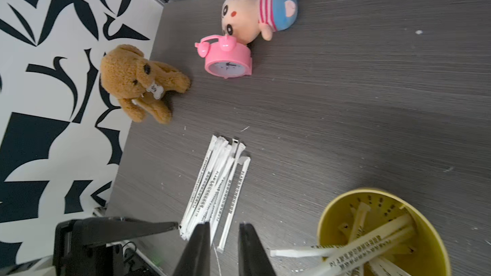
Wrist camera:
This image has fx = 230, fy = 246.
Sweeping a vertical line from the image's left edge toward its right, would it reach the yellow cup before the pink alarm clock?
No.
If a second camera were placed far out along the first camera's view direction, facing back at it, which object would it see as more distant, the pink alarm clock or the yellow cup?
The yellow cup.
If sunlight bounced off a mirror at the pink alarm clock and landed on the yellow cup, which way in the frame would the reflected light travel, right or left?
Right.
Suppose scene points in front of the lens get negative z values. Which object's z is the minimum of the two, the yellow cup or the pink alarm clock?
The pink alarm clock.
